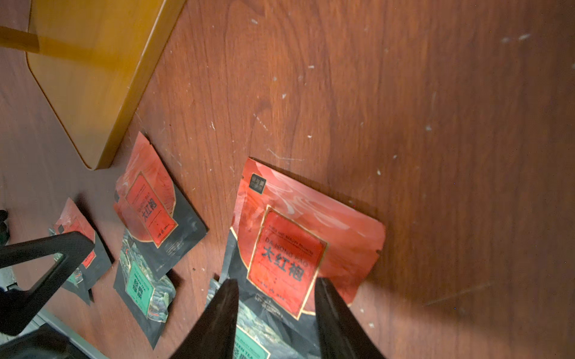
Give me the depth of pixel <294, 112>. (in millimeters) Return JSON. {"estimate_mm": 101}
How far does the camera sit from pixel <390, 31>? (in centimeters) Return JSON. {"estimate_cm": 8.0}
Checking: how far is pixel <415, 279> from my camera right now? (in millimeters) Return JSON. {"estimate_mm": 97}
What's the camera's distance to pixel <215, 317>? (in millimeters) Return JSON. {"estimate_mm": 70}
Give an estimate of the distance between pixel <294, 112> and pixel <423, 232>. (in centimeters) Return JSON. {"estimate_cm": 7.7}
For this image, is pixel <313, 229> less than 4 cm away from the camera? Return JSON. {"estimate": false}
